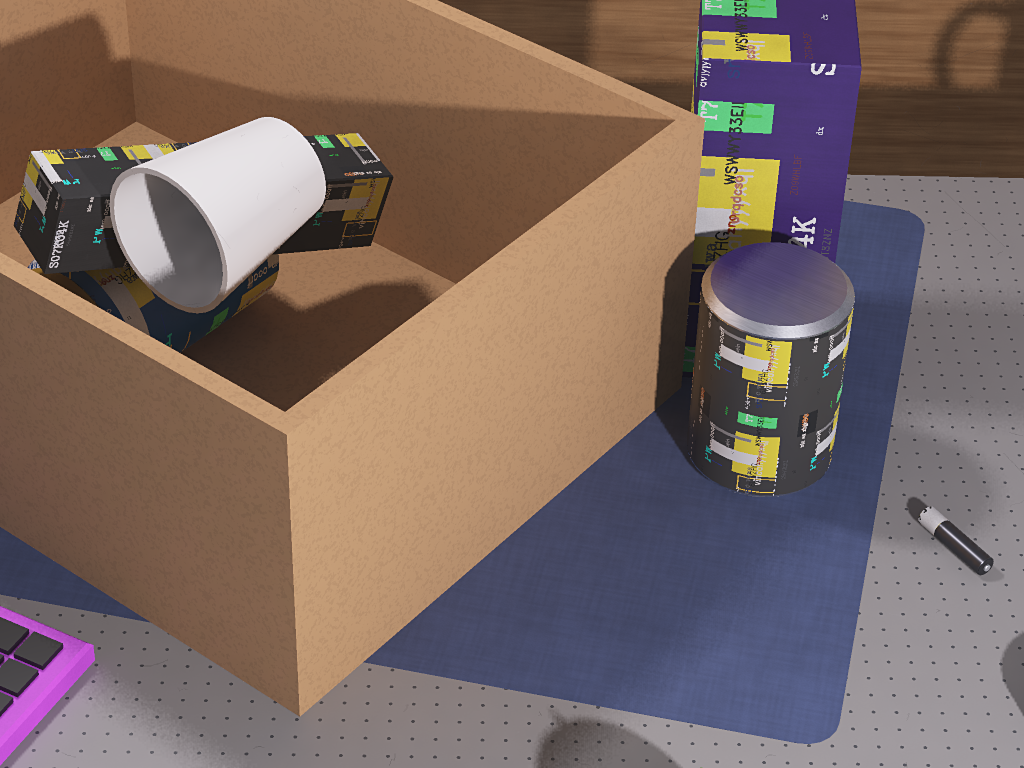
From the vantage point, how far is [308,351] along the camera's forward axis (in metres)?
1.318

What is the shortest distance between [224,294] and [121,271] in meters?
0.109

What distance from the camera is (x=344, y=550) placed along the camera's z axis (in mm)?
1093

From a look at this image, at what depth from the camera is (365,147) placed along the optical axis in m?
1.293

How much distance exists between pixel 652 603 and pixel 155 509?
0.243 metres

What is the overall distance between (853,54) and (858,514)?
228mm

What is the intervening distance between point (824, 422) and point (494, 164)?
0.223 meters

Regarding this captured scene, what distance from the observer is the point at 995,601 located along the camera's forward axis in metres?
1.191

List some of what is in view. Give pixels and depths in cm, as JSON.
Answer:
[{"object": "battery", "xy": [956, 540], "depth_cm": 121.0}, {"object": "cup", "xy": [235, 198], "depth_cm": 114.8}]

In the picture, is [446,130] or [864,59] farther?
[864,59]

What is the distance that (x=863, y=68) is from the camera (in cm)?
175.1

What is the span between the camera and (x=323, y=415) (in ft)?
3.383

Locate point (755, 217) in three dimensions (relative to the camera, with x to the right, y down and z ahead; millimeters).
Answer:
(122, -83, 1244)

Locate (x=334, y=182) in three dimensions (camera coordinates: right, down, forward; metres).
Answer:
(-0.090, -0.102, 1.260)

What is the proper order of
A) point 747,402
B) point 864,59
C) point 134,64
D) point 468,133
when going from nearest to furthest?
point 747,402 → point 468,133 → point 134,64 → point 864,59

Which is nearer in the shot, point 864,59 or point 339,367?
point 339,367

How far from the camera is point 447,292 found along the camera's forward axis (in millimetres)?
1089

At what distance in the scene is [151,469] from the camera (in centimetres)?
109.6
